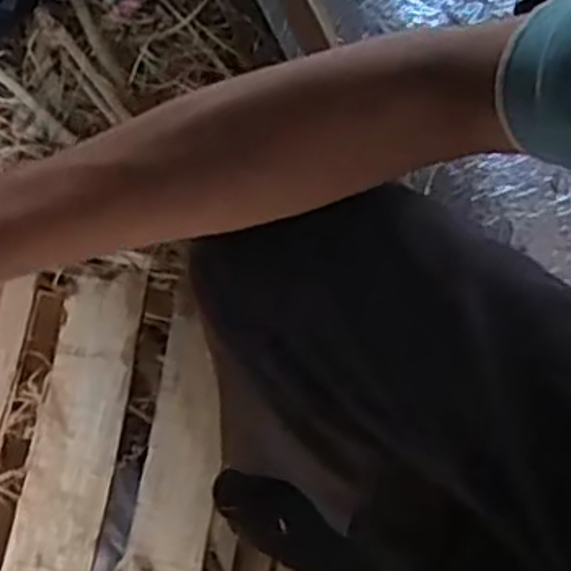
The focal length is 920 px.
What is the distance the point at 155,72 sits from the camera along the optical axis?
4.635 feet

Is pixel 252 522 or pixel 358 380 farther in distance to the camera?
pixel 252 522

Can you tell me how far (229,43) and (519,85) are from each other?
43.86 inches

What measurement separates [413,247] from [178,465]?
0.509 meters

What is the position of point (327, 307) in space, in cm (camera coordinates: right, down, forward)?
(2.0, 1.0, 43.8)

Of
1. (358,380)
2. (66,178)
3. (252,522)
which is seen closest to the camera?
(66,178)

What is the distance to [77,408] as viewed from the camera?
914mm

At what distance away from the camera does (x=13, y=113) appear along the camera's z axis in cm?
144.8

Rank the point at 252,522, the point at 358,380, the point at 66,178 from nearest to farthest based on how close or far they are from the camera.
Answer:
the point at 66,178 < the point at 358,380 < the point at 252,522

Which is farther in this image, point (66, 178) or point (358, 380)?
point (358, 380)

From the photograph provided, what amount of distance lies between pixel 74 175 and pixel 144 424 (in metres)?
0.858

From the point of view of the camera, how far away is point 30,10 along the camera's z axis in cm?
142.8

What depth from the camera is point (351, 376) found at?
45.8 cm

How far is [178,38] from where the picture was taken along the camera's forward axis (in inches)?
54.97

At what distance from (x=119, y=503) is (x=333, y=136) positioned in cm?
91.1

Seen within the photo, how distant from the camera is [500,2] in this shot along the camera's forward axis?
76.0 cm

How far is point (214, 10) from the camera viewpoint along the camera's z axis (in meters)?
1.390

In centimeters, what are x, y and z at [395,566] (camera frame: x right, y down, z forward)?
(7.9, 19.8, 65.4)

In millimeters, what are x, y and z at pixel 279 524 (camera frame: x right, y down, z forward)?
(-3, 192, 756)

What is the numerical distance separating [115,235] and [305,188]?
86 millimetres

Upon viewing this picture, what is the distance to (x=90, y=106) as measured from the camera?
1410mm

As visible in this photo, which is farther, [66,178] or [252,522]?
[252,522]
